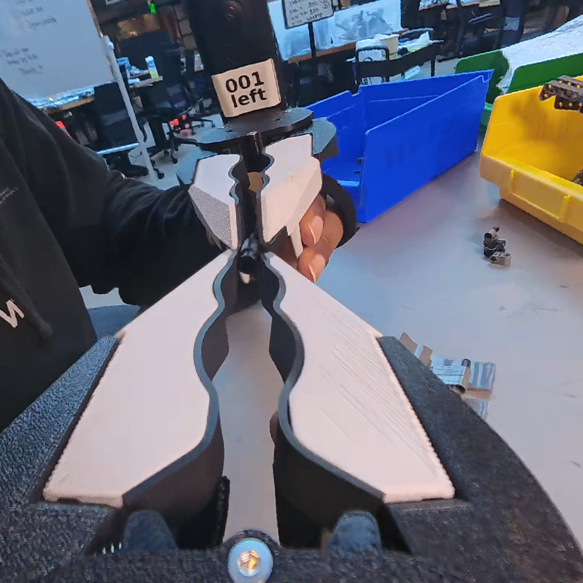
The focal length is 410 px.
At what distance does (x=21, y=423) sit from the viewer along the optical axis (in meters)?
0.069

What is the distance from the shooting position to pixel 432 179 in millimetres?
558

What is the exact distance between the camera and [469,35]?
13.627ft

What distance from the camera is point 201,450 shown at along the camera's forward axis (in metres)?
0.068

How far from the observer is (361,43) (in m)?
2.159

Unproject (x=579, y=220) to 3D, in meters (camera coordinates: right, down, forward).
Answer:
(0.214, -0.054, 0.334)

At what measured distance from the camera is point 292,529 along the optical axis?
196 mm

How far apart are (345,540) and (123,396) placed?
0.047 metres

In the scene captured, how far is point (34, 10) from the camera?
2399 mm

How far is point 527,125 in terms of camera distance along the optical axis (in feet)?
1.458

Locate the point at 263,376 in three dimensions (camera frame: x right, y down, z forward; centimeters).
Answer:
(-2.2, 6.1, 29.3)

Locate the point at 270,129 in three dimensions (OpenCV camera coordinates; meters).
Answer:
(-0.014, -0.092, 0.235)

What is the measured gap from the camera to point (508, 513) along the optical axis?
0.064 m
